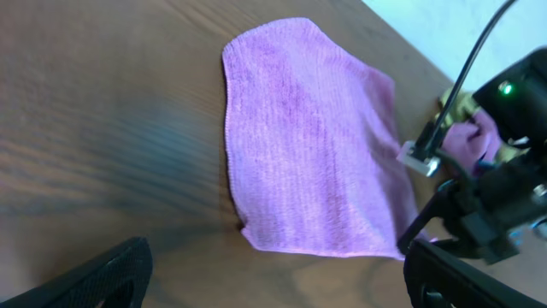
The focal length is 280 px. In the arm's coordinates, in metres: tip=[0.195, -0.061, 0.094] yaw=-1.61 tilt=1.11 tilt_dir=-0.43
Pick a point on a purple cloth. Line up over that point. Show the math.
Purple cloth: at (321, 186)
Going straight down, the gripper lands at: (167, 277)
Gap right in the picture ~ 0.136 m
Gap up in the picture ~ 0.094 m
Picture right, in the arm's axes = (cos(yaw), sin(yaw)) = (cos(-1.61), sin(-1.61)) = (-0.039, -0.999)
Picture up, in the arm's axes = (-sin(yaw), cos(yaw)) = (0.999, -0.039)
Move = gap right * picture right + gap up * picture up = 0.136 * (-0.039, -0.999) + 0.094 * (0.999, -0.039) = (0.089, -0.140) m
Goal = tip + move = (0.195, -0.061) + (0.089, -0.140) = (0.284, -0.201) m
Distance to move = sqrt(0.089**2 + (-0.140)**2) = 0.166 m
Already lined up (within 0.02 m)? 0.166 >= 0.02, so no
